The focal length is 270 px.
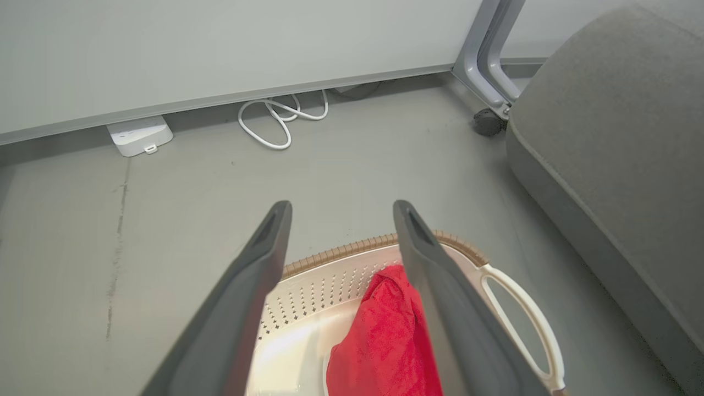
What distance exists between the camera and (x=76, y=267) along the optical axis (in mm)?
365

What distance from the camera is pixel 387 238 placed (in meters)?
0.27

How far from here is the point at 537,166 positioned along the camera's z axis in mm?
434

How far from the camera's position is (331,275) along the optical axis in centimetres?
28.4

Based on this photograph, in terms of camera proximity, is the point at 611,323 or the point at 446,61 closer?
the point at 611,323

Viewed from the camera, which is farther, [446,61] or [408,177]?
[446,61]

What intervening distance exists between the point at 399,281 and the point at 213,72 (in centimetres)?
44.2

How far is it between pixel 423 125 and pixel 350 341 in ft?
1.61

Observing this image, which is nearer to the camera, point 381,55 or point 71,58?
point 71,58

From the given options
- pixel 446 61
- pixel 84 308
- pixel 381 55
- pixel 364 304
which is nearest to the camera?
pixel 364 304

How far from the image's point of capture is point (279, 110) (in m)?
0.59

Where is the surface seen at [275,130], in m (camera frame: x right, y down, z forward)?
(-0.160, -0.126, 0.561)

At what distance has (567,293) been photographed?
427 millimetres

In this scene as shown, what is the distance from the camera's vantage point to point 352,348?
0.935 feet

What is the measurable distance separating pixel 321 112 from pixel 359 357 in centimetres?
49.0

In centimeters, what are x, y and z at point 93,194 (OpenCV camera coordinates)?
(-43.4, 0.8, 43.1)

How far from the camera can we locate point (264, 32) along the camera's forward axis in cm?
42.8

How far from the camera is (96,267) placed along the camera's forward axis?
1.210ft

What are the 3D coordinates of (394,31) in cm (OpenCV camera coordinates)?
(8.2, -31.0, 51.6)

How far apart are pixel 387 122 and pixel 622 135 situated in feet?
1.32

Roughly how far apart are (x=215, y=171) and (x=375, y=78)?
1.264 ft

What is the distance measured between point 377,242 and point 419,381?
15.1cm

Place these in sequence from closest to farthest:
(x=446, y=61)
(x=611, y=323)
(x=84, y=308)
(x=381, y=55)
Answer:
(x=84, y=308) < (x=611, y=323) < (x=381, y=55) < (x=446, y=61)
